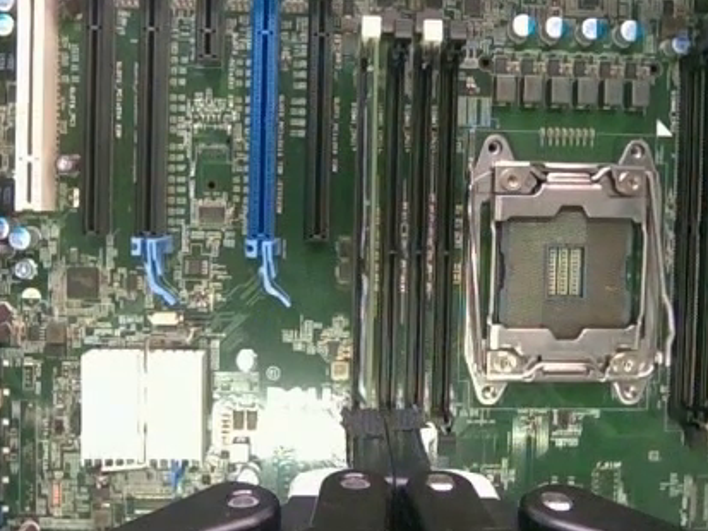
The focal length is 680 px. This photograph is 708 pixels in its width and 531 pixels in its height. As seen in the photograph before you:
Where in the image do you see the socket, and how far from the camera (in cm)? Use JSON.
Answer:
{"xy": [563, 254], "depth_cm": 26.1}

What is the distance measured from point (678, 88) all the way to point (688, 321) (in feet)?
0.302

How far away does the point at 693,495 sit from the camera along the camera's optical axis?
27.6 cm

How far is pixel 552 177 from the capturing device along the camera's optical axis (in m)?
0.257

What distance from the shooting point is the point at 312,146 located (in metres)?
0.254

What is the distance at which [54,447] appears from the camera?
0.861 ft

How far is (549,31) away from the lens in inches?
9.78

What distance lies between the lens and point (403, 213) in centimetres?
25.8

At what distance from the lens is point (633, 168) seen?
0.258 metres

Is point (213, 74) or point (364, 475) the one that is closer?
point (364, 475)

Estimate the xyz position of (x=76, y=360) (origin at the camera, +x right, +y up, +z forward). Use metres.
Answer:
(-0.106, -0.036, 0.260)

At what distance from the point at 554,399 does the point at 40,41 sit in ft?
0.771

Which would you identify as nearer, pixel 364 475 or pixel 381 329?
pixel 364 475

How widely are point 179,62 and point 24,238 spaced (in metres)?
0.087

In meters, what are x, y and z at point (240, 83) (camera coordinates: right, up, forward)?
(-0.043, 0.070, 0.253)

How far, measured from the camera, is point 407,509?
11.1 cm
